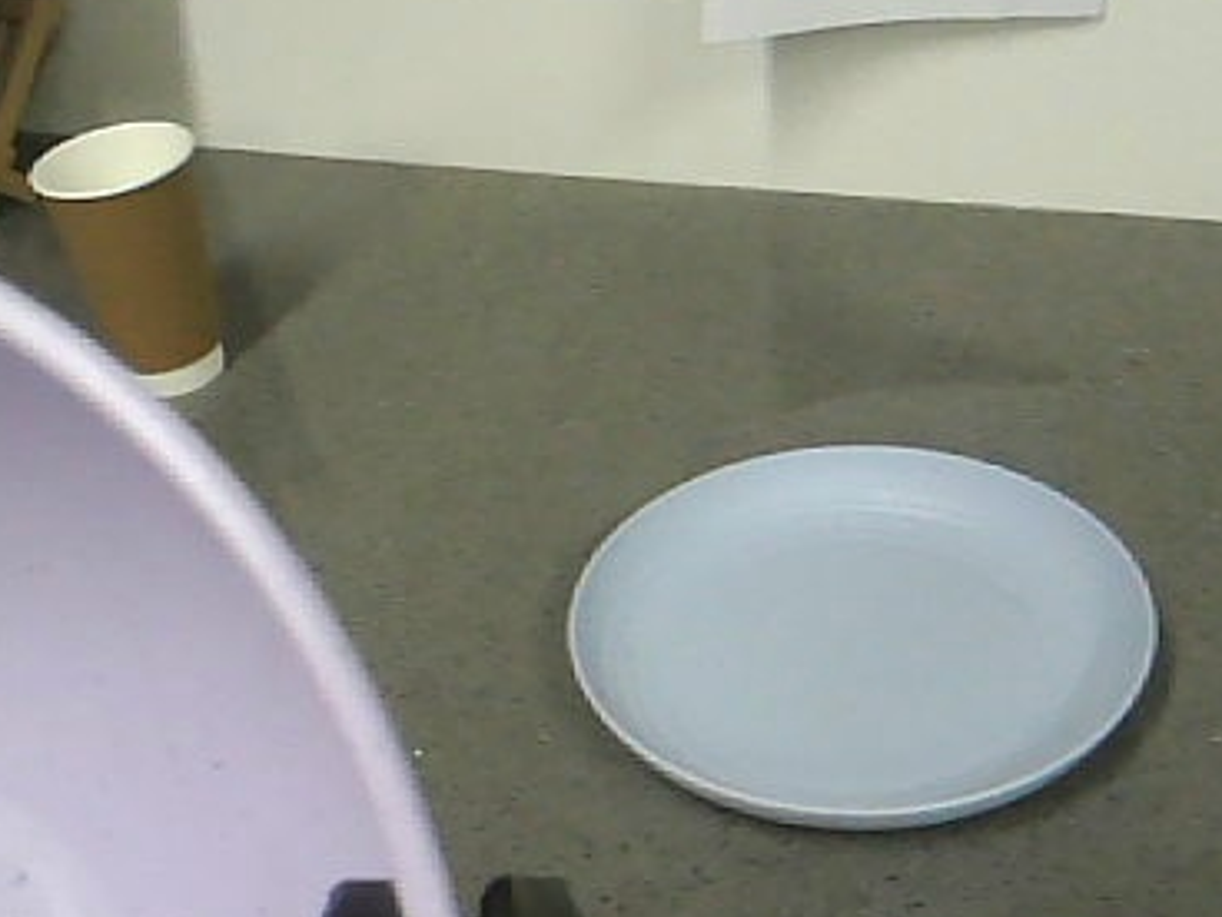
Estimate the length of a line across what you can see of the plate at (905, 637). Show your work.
Real size ≈ 22.6 cm
Edges: (569, 637), (1157, 637)
Size in pixels = 1157 − 569 = 588 px
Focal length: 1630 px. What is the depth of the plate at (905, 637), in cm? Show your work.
Depth = focal length × real size / size in pixels = 1630 × 22.6 / 588 = 62.6 cm
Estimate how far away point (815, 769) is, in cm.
63.3
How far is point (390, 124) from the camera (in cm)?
115.2
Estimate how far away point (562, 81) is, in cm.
106.7
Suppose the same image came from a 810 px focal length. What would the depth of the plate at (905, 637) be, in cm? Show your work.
Depth = focal length × real size / size in pixels = 810 × 22.6 / 588 = 31.1 cm
